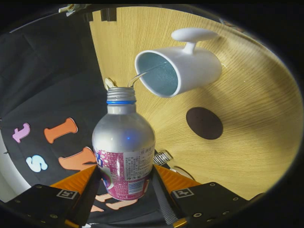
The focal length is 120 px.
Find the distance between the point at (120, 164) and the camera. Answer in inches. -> About 4 inches.
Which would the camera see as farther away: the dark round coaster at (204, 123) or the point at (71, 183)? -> The dark round coaster at (204, 123).
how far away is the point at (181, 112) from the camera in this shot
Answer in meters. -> About 0.23 meters.
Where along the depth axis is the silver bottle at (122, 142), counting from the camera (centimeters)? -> About 9 centimeters.
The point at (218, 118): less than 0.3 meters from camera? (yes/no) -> Yes.
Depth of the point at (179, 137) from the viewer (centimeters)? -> About 29 centimeters.
